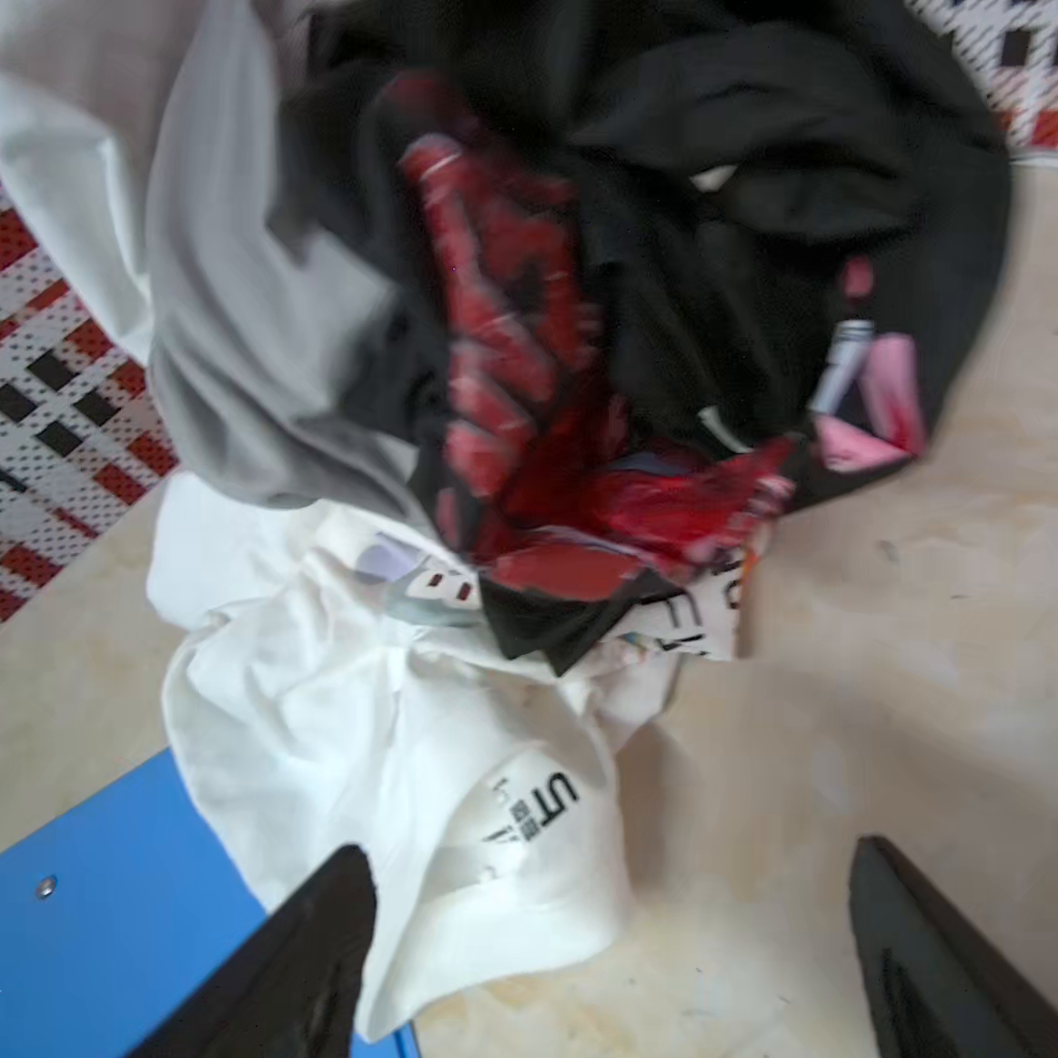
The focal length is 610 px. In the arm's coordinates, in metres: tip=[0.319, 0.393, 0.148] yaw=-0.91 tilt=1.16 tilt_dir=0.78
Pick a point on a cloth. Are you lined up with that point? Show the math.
Cloth: at (357, 725)
Spot straight below the gripper: (718, 974)
Error right in the picture ≈ -0.131 m
Error up in the picture ≈ 0.078 m
Picture right, in the arm's axes = (cos(yaw), sin(yaw)) = (cos(-0.91), sin(-0.91)) = (0.614, -0.790)
Picture up, in the arm's axes = (-sin(yaw), cos(yaw)) = (0.790, 0.614)
Move = error right × picture right + error up × picture up = -0.131 × (0.614, -0.790) + 0.078 × (0.790, 0.614) = (-0.019, 0.151) m
Target = tip + move = (0.319, 0.393) + (-0.019, 0.151) = (0.300, 0.544) m
Distance to move = √((-0.019)² + 0.151²) = 0.152 m
Lined up (within 0.02 m)? 0.152 ≥ 0.02, so no
